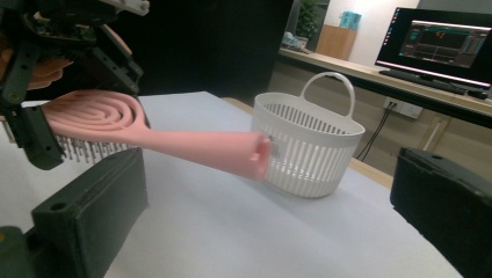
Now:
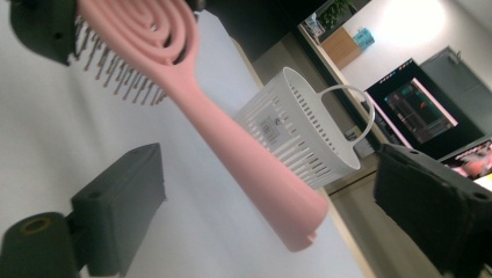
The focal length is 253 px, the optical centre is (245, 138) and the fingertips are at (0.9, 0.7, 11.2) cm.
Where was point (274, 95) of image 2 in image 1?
[258, 120]
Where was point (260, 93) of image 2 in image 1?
[253, 122]
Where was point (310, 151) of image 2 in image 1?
[308, 144]
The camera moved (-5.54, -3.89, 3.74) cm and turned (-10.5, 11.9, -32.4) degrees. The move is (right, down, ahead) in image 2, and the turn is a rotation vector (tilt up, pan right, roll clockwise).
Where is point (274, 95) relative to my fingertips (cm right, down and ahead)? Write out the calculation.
In image 1: (258, 120)
Lens distortion: small
Corrected for the turn = (258, 120) rotated by (10.5, -11.9, 32.4) degrees = (229, 70)
Disparity in x = 229 - 274 = -45 px
Pixels from centre = 229 - 245 = -16 px
Depth = (focal length * move right - pixels from centre * move ahead) / disparity = (253 * (-5.54) - (-16) * 3.74) / (-45) = (-1401.62 - (-59.84)) / (-45) = -1341.78 / (-45) = 29.8 cm
Right of the camera = (x - centre x) * depth / focal length = (274 - 245) * 29.8 / 253 = 3.4 cm
Down from the camera = (y - centre y) * depth / focal length = (95 - 138) * 29.8 / 253 = -5.1 cm
From the fingertips = (right, down, depth) - fingertips = (3.4, -5.1, 29.8) - (0.9, 0.7, 11.2) = (2.5, -5.8, 18.6) cm
Would the fingertips close on that exact spot? no
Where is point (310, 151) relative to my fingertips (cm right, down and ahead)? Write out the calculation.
In image 1: (308, 144)
Lens distortion: small
Corrected for the turn = (308, 144) rotated by (10.5, -11.9, 32.4) degrees = (257, 118)
Disparity in x = 257 - 310 = -53 px
Pixels from centre = 257 - 245 = 12 px
Depth = (focal length * move right - pixels from centre * move ahead) / disparity = (253 * (-5.54) - 12 * 3.74) / (-53) = (-1401.62 - 44.88) / (-53) = -1446.5 / (-53) = 27.3 cm
Right of the camera = (x - centre x) * depth / focal length = (310 - 245) * 27.3 / 253 = 7.0 cm
Down from the camera = (y - centre y) * depth / focal length = (151 - 138) * 27.3 / 253 = 1.4 cm
From the fingertips = (right, down, depth) - fingertips = (7.0, 1.4, 27.3) - (0.9, 0.7, 11.2) = (6.1, 0.7, 16.1) cm
Would the fingertips close on that exact spot? no
